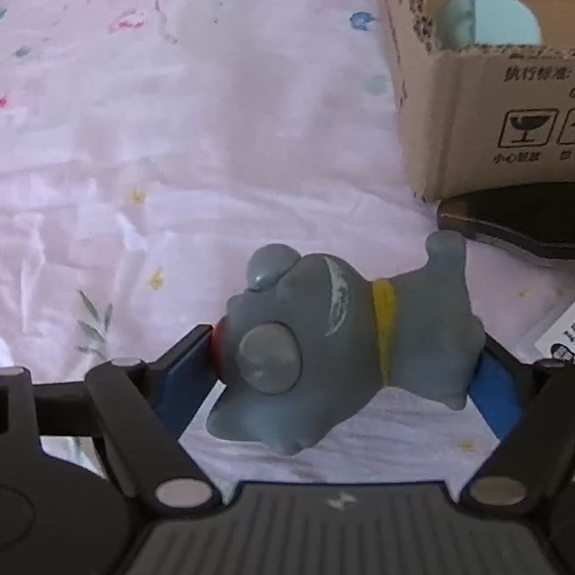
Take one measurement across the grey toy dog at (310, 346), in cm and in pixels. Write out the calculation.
Physical span ≈ 6.7 cm
Edge pixels: (215, 354), (484, 334)
Apparent span = sqrt((484 - 215)^2 + (354 - 334)^2) = 270 px
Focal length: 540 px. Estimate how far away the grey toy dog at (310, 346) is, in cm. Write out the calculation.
Depth = focal length * physical span / apparent span = 540 * 6.7 / 270 = 13.4 cm
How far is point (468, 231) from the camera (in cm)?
19.9
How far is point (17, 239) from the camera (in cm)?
20.3
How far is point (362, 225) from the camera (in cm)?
20.8
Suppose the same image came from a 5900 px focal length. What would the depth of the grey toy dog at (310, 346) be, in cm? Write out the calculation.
Depth = focal length * physical span / apparent span = 5900 * 6.7 / 270 = 146.4 cm
